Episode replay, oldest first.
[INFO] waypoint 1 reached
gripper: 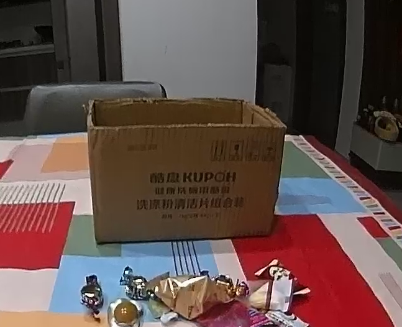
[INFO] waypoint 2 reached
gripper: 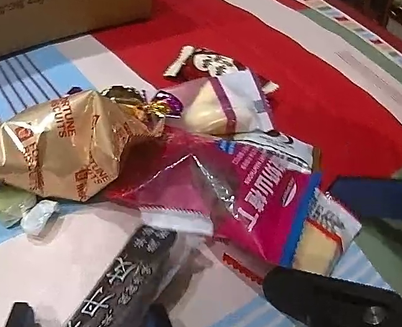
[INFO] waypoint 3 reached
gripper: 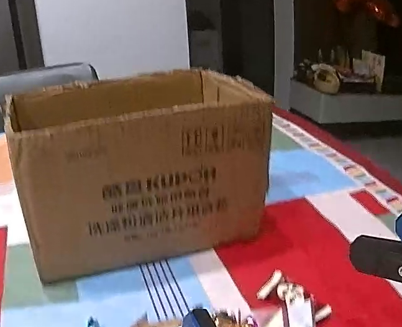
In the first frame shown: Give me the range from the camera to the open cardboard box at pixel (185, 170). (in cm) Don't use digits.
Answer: Forty-four centimetres
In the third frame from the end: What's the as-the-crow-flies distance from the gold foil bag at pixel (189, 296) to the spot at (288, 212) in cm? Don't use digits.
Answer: Twenty-eight centimetres
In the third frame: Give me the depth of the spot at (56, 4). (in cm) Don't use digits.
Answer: One hundred thirty-one centimetres
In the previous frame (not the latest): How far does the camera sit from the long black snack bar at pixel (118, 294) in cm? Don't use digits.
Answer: Eleven centimetres
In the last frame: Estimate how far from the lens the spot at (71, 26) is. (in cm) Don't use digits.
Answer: One hundred thirty-six centimetres
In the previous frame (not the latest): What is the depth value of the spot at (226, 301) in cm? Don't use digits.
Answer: Fourteen centimetres
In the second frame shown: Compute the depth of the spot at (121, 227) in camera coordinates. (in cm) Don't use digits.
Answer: Fifteen centimetres
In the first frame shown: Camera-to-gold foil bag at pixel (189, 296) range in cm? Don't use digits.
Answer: Thirty-five centimetres
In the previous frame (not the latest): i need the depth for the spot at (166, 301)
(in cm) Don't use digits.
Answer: Thirteen centimetres
